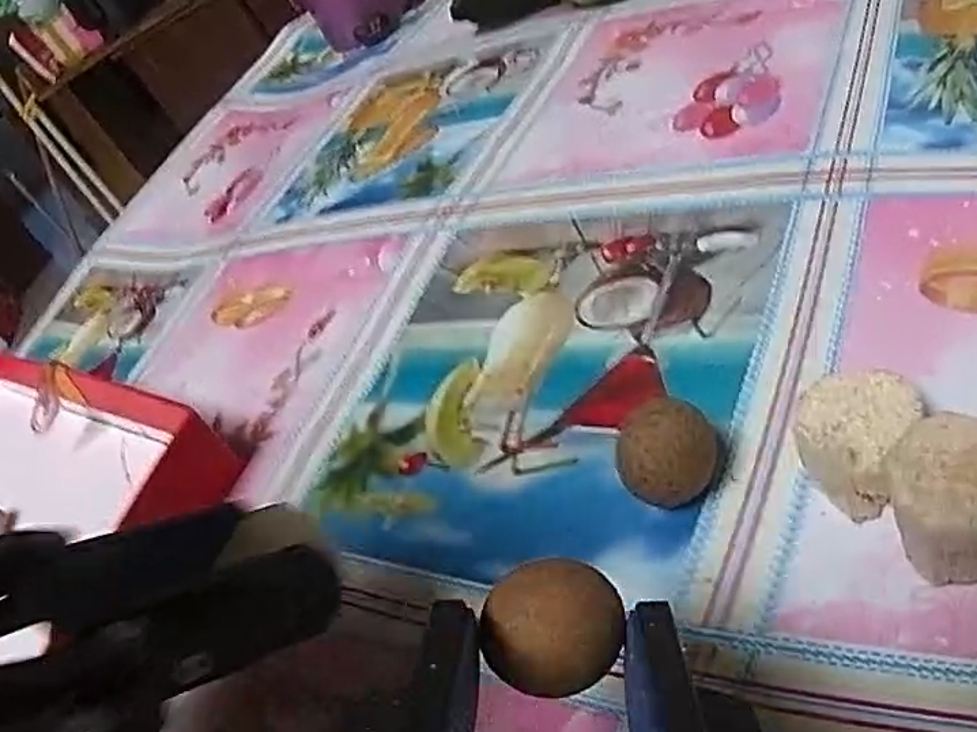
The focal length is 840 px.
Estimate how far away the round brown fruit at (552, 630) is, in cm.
12.0
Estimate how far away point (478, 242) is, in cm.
28.0
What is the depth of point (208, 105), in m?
1.560
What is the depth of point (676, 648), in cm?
10.3
